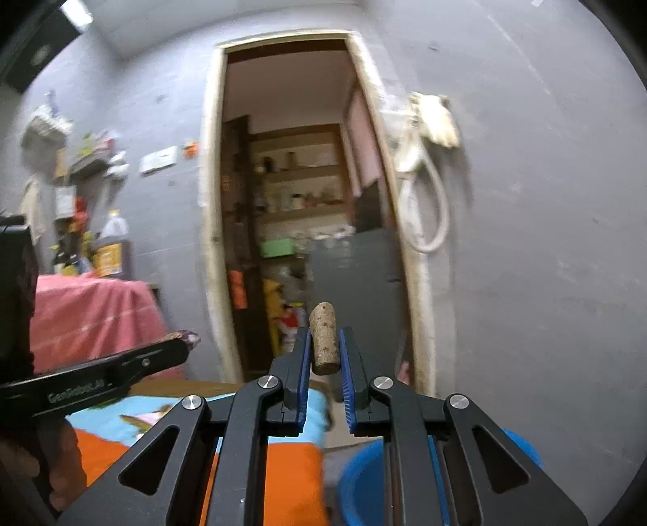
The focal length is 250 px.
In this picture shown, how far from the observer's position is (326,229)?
2.180 meters

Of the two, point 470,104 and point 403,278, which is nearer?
point 470,104

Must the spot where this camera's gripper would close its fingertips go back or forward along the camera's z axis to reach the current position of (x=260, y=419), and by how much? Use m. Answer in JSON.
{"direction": "back", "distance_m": 0.066}

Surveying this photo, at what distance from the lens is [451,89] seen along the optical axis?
1.760 feet

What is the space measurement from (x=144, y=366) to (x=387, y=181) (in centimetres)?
98.3

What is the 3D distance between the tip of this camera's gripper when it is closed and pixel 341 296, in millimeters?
1078

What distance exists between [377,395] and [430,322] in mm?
857

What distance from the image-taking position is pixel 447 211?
2.387 feet

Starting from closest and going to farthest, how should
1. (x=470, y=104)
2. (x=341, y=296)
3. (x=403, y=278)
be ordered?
(x=470, y=104) → (x=403, y=278) → (x=341, y=296)

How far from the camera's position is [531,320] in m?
0.427

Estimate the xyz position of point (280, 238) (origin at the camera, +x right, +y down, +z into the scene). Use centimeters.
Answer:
(-35.1, -27.2, 213.0)

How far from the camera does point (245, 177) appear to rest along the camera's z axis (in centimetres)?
169.4

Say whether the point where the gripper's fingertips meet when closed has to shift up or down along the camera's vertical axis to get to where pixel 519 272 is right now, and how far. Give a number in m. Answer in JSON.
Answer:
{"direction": "up", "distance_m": 0.031}

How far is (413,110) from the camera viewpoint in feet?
2.249

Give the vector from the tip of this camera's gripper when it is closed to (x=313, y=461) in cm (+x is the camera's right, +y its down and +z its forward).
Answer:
(-0.8, 14.2, 5.3)

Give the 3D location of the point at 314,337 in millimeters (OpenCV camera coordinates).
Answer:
(-3, 32, 115)

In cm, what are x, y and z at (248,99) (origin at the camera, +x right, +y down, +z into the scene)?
(-61.1, -143.1, 166.4)

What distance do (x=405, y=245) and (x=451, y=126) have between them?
1.503 feet

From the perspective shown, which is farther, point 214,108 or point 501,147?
point 214,108

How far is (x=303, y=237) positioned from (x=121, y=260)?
1593 millimetres

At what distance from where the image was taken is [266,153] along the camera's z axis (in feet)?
7.061

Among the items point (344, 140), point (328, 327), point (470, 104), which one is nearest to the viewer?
point (328, 327)

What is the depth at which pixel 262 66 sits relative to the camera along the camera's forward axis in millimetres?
1331

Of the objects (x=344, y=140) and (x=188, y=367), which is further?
(x=344, y=140)

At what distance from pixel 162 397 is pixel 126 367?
14.25 inches

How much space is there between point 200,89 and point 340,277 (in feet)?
3.768

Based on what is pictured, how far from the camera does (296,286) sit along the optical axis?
70.75 inches
